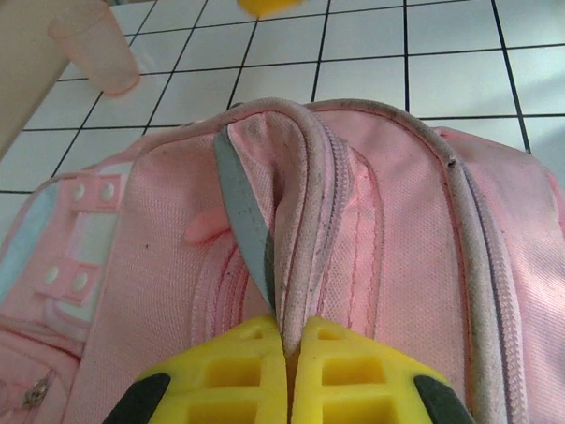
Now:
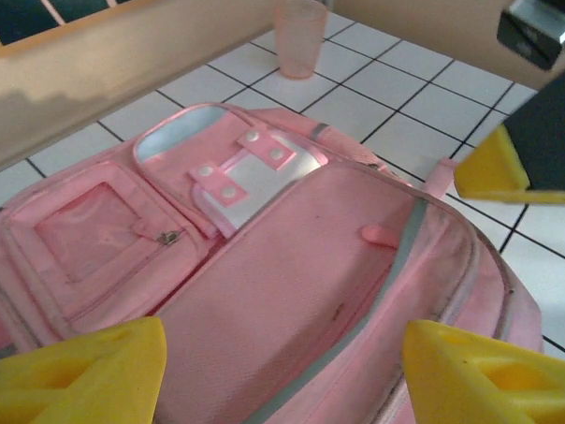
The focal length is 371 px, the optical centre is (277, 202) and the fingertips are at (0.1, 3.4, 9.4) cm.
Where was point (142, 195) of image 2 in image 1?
[4, 351]
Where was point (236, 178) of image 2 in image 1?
[83, 256]
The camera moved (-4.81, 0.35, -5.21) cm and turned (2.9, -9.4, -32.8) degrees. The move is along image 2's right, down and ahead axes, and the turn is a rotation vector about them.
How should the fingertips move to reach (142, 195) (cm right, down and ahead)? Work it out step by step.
Same point in image 1: (4, 351)
Lens distortion: small
Without the rotation = (4, 351) rotated by (-2.9, 9.4, 32.8) degrees = (47, 214)
Parallax in x = 47 - 142 = -95 px
Pixels from centre = 47 - 277 = -230 px
Depth = (focal length * move right - pixels from centre * move ahead) / parallax = (371 * (-4.81) - (-230) * (-5.21)) / (-95) = (-1784.51 - 1198.3) / (-95) = -2982.81 / (-95) = 31.4 cm
Right of the camera = (x - centre x) * depth / focal length = (142 - 277) * 31.4 / 371 = -11.4 cm
Down from the camera = (y - centre y) * depth / focal length = (195 - 202) * 31.4 / 371 = -0.6 cm
From the fingertips = (right, down, depth) - fingertips = (-11.4, -0.6, 31.4) - (0.1, 3.4, 9.4) = (-11.5, -4.0, 22.0) cm
Between the fingers? no
